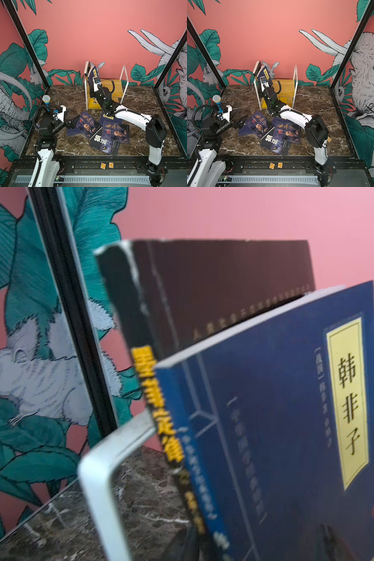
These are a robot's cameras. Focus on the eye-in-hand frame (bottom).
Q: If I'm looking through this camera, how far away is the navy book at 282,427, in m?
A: 0.109 m from the camera.
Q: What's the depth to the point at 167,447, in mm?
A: The depth is 96 mm.
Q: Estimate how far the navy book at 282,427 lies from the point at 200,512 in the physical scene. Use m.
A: It comes to 0.043 m.
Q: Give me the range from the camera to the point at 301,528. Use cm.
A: The camera is 11.9 cm from the point at 301,528.
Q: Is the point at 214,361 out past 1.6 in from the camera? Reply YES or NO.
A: YES
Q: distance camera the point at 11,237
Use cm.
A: It's 53.9 cm away.
